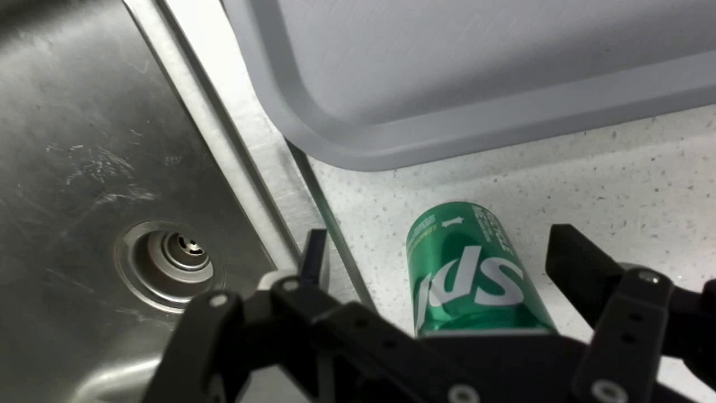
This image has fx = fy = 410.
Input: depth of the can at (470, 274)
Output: 17.0 cm
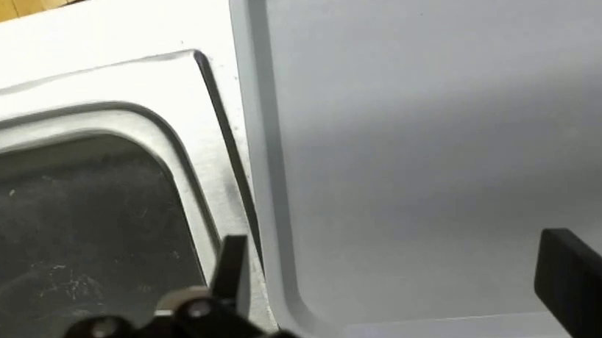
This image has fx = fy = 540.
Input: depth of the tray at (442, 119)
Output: 34.9 cm
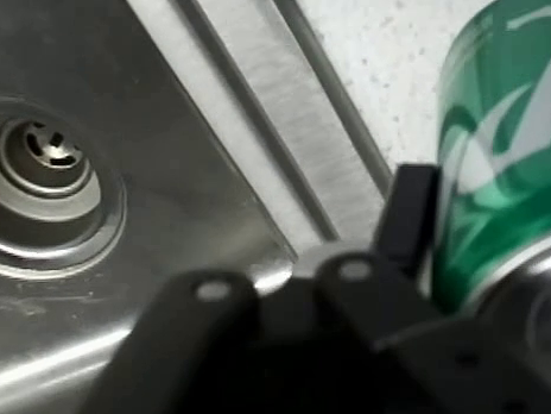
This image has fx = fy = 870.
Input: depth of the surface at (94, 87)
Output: 46.5 cm
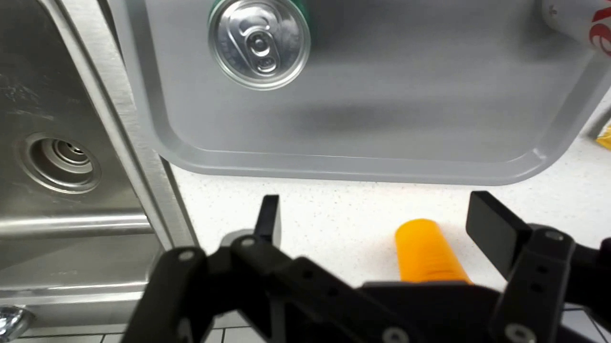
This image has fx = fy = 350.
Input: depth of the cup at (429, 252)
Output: 38.4 cm
